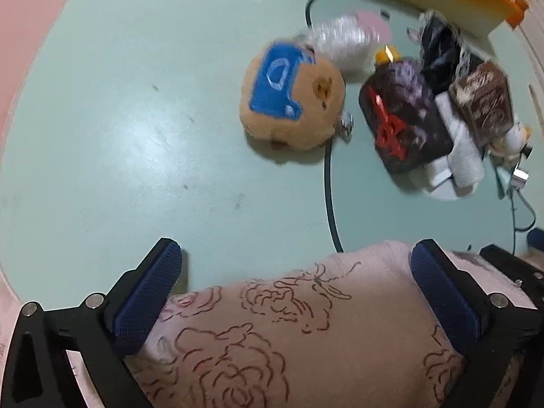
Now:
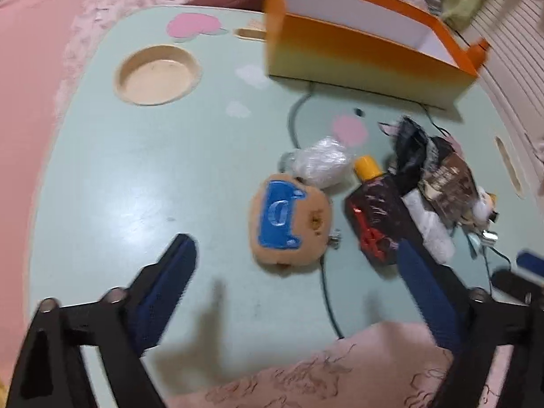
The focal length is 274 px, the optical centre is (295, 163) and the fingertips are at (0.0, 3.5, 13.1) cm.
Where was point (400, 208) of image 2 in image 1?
[426, 97]
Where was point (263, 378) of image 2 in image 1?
[230, 292]
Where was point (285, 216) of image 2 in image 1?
[286, 78]
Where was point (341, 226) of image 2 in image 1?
[355, 114]
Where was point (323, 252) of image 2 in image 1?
[329, 138]
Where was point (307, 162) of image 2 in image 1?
[320, 34]
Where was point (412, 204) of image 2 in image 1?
[440, 105]
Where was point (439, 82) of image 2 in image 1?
[472, 1]
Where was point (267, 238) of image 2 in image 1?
[260, 102]
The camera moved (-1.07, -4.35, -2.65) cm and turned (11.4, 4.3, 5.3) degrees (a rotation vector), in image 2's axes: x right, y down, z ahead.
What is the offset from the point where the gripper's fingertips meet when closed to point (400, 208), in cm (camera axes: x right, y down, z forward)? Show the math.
In image 1: (426, 97)
Lens distortion: too large to triangulate
Depth by eye ≈ 17.0 cm
Right of the camera ≈ 6.9 cm
Down from the camera ≈ 3.0 cm
Offset = (right, down, depth) − fingertips = (6.9, 3.0, 17.0) − (0.0, 3.5, 13.1) = (6.9, -0.5, 3.9) cm
Between the fingers? no
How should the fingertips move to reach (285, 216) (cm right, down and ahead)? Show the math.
In image 1: (286, 78)
Lens distortion: small
Corrected for the turn = (286, 78) rotated by (-11.4, -4.3, -5.3) degrees = (261, 137)
Parallax in y = 137 − 216 = -79 px
Pixels from centre = 137 − 163 = -26 px
Depth = (focal length × move down − pixels from centre × move ahead) ÷ parallax = (274 × (-4.35) − (-26) × (-2.65)) ÷ (-79) = (-1191.9 − 68.9) ÷ (-79) = -1260.8 ÷ (-79) = 16.0 cm
Right of the camera = (x − centre x) × depth ÷ focal length = (285 − 295) × 16.0 ÷ 274 = -0.6 cm
Down from the camera = (y − centre y) × depth ÷ focal length = (216 − 163) × 16.0 ÷ 274 = 3.1 cm
Offset = (right, down, depth) − fingertips = (-0.6, 3.1, 16.0) − (0.0, 3.5, 13.1) = (-0.6, -0.4, 2.9) cm
Between the fingers? no
